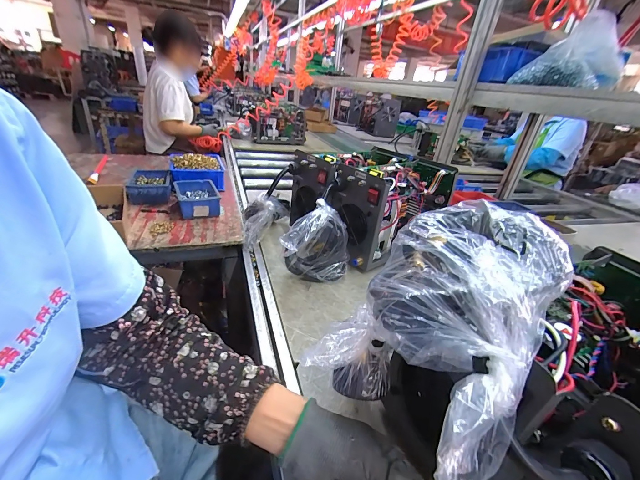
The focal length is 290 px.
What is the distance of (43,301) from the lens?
202 mm

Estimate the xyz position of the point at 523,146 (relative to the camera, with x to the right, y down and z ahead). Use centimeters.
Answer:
(79.3, -36.5, 111.9)

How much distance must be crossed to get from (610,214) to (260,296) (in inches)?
64.32

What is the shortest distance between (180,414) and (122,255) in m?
0.177

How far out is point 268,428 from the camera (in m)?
0.273

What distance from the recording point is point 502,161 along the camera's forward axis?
6.242 ft

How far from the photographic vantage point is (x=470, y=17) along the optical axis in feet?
6.501

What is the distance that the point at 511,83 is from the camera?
77.4 centimetres

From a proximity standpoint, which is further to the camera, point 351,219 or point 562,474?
point 351,219

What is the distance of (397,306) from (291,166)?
1.702ft

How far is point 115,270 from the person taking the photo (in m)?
0.271

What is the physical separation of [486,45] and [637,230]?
1014 millimetres

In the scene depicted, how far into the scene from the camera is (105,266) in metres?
0.261

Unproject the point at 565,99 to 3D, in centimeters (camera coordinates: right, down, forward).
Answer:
(54.3, -31.1, 63.4)

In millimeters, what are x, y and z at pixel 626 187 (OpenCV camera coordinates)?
(1475, -251, 1382)

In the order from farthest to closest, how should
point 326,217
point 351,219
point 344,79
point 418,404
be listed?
point 344,79
point 351,219
point 326,217
point 418,404

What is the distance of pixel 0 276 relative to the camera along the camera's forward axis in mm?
176

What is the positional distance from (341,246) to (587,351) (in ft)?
1.200

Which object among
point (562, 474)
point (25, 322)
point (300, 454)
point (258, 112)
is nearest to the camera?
point (562, 474)

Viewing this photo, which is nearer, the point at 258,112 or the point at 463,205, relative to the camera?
the point at 463,205

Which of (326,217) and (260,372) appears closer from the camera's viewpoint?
(260,372)

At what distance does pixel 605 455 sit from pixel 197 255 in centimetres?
63.5

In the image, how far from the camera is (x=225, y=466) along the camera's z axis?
0.609 meters
